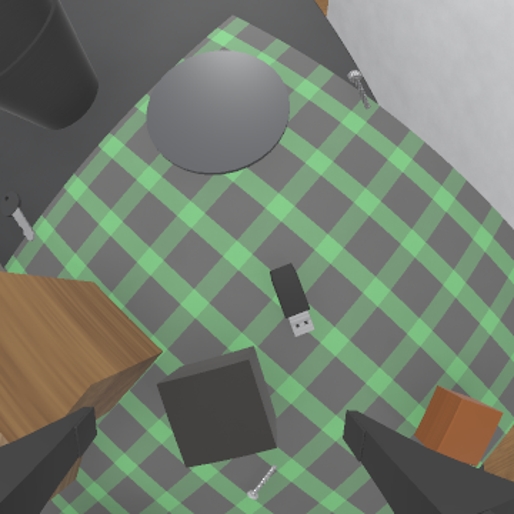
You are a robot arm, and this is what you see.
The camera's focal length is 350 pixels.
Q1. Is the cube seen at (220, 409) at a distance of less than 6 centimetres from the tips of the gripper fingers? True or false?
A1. True.

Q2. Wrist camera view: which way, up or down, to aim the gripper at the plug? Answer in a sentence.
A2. Go up to aim at the plug.

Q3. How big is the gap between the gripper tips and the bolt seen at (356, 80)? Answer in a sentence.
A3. I'd put it at 22.1 centimetres.

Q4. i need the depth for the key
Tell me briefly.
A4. Around 23.6 centimetres.

